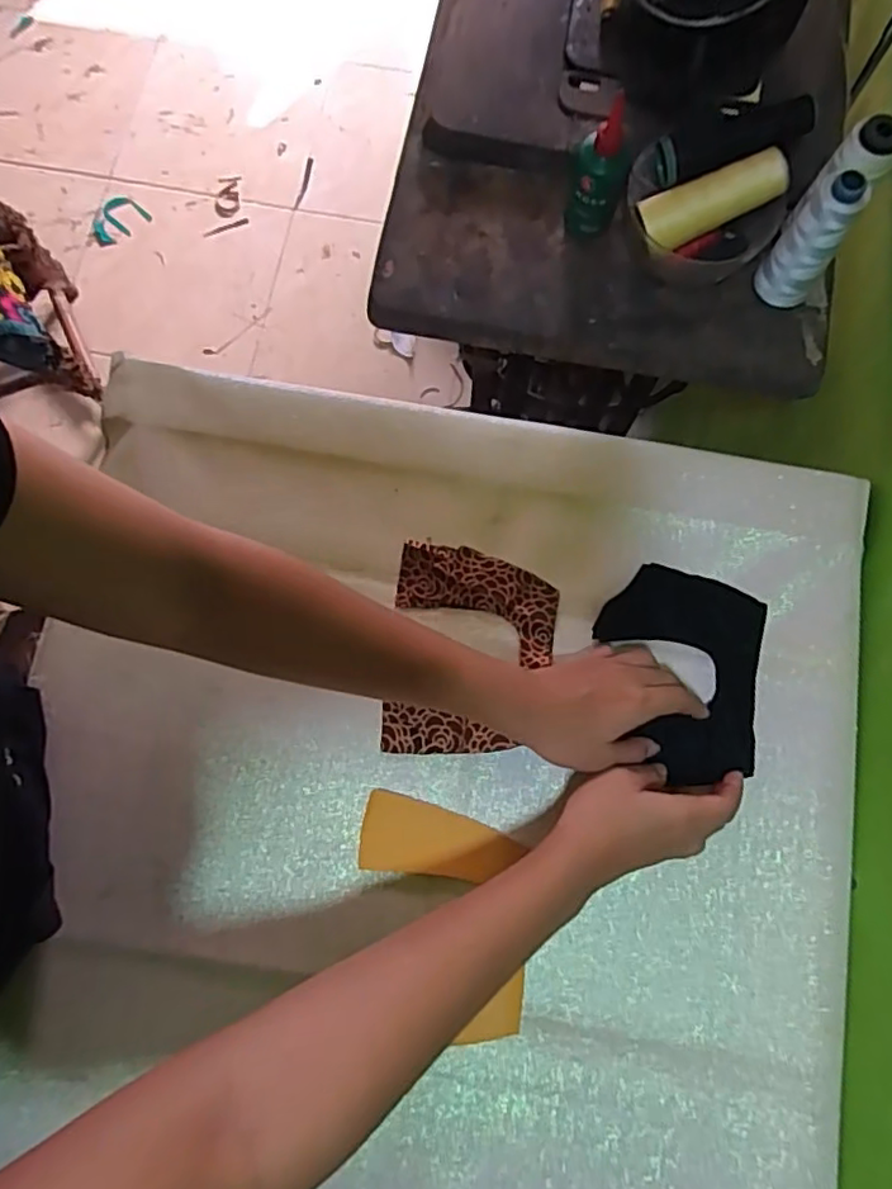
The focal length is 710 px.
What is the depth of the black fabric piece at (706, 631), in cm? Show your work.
Endpoints: (672, 568), (672, 790)
True size ≈ 16.2 cm
Size in the image = 790 − 568 = 222 px
Depth = focal length × true size / size in the image = 710 × 16.2 / 222 = 51.8 cm
